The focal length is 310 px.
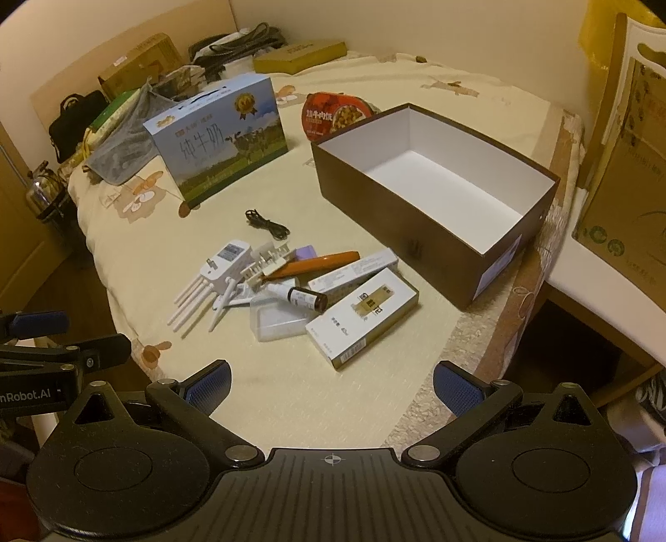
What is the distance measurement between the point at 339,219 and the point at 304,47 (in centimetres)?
118.1

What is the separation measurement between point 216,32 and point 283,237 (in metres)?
1.839

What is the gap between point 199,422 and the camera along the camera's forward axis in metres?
0.068

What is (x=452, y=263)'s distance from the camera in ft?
1.175

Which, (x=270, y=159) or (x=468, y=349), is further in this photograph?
(x=270, y=159)

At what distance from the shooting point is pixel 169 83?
97.4cm

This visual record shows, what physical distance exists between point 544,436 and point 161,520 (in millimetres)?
80

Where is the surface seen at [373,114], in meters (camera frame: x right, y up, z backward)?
(0.087, 0.359, -0.568)

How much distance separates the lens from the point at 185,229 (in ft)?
1.925

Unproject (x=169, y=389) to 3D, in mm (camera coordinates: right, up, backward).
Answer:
(-49, -31, -83)

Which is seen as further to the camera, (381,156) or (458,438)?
(381,156)

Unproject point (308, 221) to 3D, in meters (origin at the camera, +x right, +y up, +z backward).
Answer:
(-0.040, 0.119, -0.542)

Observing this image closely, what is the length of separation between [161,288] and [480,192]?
0.620 meters

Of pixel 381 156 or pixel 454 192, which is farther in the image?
pixel 381 156

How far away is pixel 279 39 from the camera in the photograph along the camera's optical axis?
1260mm

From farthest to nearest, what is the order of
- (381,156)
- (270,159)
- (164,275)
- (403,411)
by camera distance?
(270,159)
(381,156)
(164,275)
(403,411)

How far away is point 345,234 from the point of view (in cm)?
51.1

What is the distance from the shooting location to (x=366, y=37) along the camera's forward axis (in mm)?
1070

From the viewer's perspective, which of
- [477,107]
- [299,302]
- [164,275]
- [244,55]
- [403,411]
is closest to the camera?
[403,411]

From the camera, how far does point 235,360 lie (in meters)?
0.411

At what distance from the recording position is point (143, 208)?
2.208 feet

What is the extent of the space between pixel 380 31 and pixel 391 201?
1.187 meters

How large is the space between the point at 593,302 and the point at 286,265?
0.551 metres
